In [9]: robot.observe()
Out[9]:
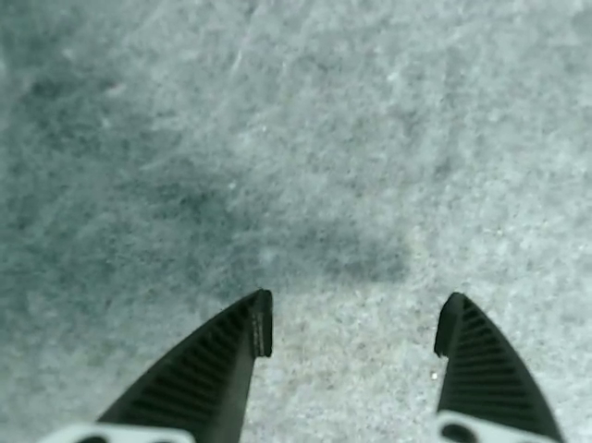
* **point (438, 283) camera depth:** 14 cm
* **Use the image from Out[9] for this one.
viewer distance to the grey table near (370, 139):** 13 cm
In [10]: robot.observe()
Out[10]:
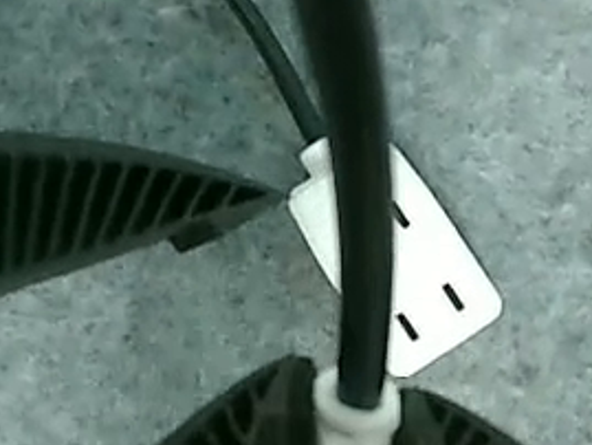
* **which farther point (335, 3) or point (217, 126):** point (217, 126)
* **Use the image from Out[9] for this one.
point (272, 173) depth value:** 13 cm
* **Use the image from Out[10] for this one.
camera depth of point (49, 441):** 25 cm
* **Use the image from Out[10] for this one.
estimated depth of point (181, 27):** 25 cm
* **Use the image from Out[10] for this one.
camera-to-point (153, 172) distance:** 14 cm
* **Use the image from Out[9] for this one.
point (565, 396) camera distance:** 15 cm
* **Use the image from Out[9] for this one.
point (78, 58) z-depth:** 12 cm
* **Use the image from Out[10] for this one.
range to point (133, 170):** 14 cm
